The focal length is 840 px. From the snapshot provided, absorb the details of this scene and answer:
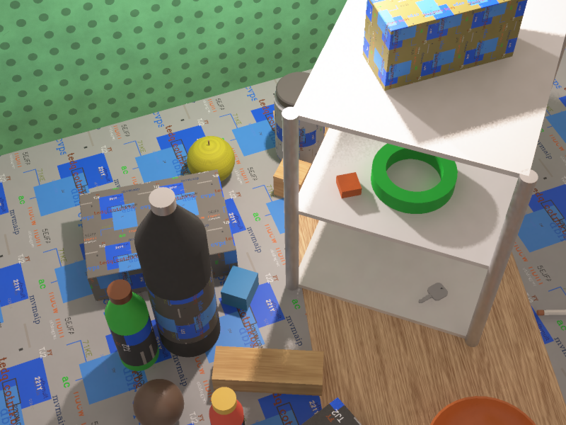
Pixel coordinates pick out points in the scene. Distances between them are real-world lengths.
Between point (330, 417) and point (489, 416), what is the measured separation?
0.710ft

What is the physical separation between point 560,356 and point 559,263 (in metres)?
0.159

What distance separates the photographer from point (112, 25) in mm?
1400

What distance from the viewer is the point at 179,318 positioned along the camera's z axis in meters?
1.097

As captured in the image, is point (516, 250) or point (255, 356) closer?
point (255, 356)

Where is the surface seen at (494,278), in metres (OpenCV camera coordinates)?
(0.263, 0.081, 1.043)

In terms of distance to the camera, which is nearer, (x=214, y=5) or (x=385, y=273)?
(x=385, y=273)

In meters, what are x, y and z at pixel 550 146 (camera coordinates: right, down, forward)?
(0.451, -0.110, 1.411)

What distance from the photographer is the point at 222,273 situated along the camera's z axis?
4.132 feet

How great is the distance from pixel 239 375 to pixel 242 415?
0.103 meters

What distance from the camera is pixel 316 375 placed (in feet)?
3.701

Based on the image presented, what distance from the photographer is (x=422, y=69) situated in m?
0.970

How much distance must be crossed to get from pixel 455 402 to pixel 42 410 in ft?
1.822

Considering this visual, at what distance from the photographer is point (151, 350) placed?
3.773 feet

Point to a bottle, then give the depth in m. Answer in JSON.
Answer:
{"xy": [226, 408], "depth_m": 0.995}

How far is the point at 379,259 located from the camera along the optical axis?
4.167 ft

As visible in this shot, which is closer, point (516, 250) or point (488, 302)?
point (488, 302)

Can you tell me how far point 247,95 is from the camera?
4.899 ft
